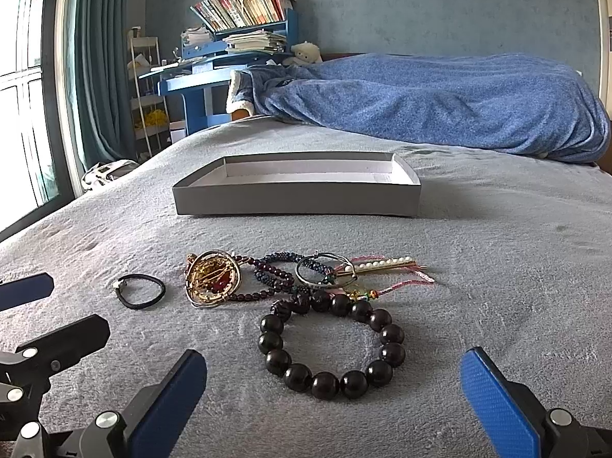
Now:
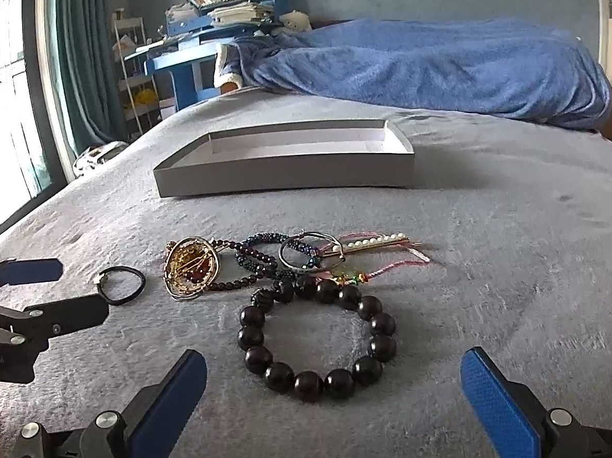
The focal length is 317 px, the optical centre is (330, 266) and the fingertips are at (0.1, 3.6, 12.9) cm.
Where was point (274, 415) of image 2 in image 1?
[293, 411]
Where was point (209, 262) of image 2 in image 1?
[230, 274]
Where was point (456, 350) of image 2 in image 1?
[458, 359]
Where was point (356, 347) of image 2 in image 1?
[368, 354]
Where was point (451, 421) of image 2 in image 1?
[456, 418]
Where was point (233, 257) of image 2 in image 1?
[252, 272]
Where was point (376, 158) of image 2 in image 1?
[384, 188]
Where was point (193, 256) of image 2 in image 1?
[214, 269]
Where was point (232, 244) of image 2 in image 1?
[251, 260]
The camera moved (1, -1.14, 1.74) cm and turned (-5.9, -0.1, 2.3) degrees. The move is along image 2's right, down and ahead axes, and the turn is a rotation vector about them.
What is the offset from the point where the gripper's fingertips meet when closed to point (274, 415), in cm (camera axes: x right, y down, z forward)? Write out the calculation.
Same point in image 1: (293, 411)
Lens distortion: large, but it has little effect on this depth
With the camera's turn undone = (293, 411) rotated by (5.9, 0.1, -2.3) degrees = (300, 374)
Parallax in y = 374 - 415 = -41 px
Pixels from centre = 374 - 266 = 108 px
Depth = (focal length × move down - pixels from centre × move ahead) / parallax = (317 × (-1.14) - 108 × 1.74) / (-41) = (-361.38 - 187.92) / (-41) = -549.3 / (-41) = 13.4 cm
Right of the camera ≈ -2.6 cm
Down from the camera ≈ 6.9 cm
Offset = (right, down, depth) - fingertips = (-2.6, 6.9, 13.4) - (0.1, 3.6, 12.9) = (-2.7, 3.3, 0.5) cm
If I closed now, would that point be between the fingertips? no
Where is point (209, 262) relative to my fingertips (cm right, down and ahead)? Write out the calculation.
Same point in image 1: (230, 274)
Lens distortion: too large to triangulate
Depth ≈ 21.5 cm
Right of the camera ≈ -8.6 cm
Down from the camera ≈ -0.3 cm
Offset = (right, down, depth) - fingertips = (-8.6, -0.3, 21.5) - (0.1, 3.6, 12.9) = (-8.7, -3.9, 8.6) cm
If I closed now, would that point be between the fingertips? no
